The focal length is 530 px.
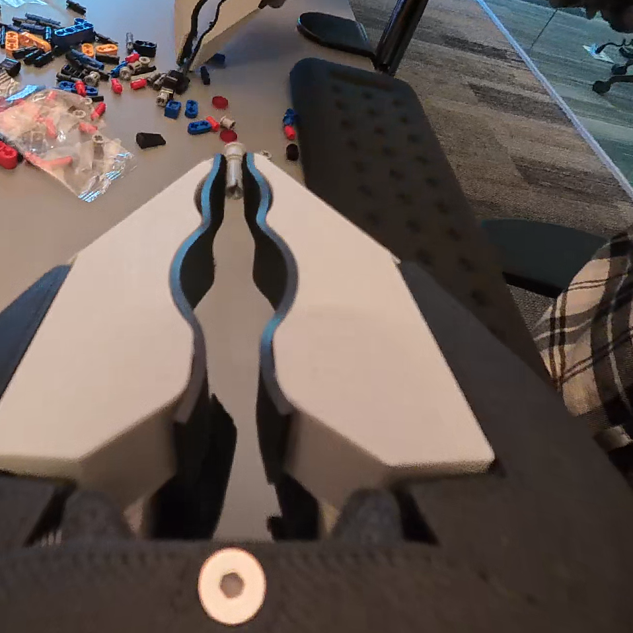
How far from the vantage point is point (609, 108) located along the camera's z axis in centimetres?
252.9

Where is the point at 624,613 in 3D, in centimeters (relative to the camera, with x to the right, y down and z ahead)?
(2.8, 2.7, 6.2)

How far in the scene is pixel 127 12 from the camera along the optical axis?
36.1 cm

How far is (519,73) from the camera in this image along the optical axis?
2489mm

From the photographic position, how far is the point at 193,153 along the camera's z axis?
0.965 feet

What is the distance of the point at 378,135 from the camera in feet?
1.100

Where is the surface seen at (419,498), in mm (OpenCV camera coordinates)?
(11, 19, 67)

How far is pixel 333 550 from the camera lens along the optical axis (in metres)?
0.058

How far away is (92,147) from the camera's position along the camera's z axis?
0.262 meters

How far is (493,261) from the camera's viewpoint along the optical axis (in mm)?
298

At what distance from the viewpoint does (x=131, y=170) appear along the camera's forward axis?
0.878ft
